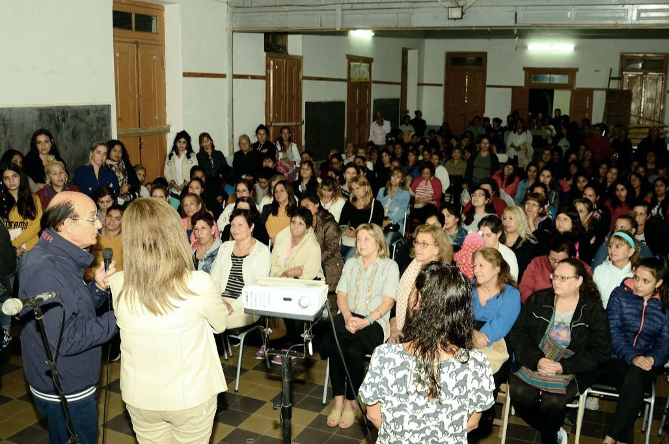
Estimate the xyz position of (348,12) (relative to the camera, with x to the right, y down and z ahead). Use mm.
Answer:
(187, -2791, 8494)

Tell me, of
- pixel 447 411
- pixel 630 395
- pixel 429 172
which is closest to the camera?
pixel 447 411

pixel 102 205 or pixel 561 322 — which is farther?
pixel 102 205

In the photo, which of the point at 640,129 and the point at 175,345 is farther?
the point at 640,129

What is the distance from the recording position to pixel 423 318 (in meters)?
2.21

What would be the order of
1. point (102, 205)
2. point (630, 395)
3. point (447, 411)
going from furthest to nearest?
point (102, 205)
point (630, 395)
point (447, 411)

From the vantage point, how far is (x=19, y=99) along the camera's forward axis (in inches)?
245

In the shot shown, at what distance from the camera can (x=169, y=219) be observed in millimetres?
2250

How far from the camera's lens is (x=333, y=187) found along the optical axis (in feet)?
21.3

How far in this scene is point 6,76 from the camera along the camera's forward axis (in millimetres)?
6077

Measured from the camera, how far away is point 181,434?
7.85 feet

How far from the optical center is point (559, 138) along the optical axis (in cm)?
1382

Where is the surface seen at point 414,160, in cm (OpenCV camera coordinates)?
(116, -89, 923)

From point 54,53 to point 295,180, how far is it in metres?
3.21

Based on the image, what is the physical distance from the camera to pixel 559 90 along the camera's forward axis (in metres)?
16.5

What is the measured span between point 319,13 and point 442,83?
9.38 m

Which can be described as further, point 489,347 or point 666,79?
point 666,79

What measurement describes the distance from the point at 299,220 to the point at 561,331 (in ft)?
6.98

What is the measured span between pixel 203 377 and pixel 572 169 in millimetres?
7535

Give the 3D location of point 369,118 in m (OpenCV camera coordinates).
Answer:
(0.82, -2.41, 14.76)

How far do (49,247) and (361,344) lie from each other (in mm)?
2035

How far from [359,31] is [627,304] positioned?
1080 cm

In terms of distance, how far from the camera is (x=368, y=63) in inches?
568
